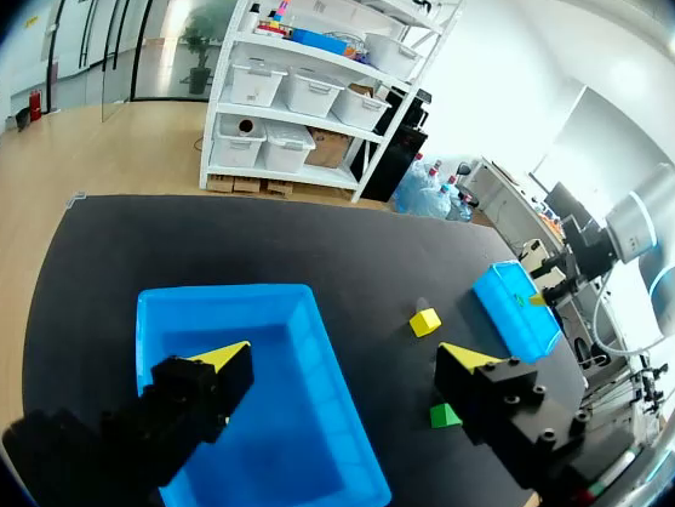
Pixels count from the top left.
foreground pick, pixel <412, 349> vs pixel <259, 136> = pixel <412, 349>
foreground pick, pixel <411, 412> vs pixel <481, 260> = pixel <411, 412>
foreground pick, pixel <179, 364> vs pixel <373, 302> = pixel <179, 364>
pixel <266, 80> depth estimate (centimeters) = 104.6
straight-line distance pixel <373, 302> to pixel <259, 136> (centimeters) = 128.6
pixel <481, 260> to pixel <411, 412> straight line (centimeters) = 49.0
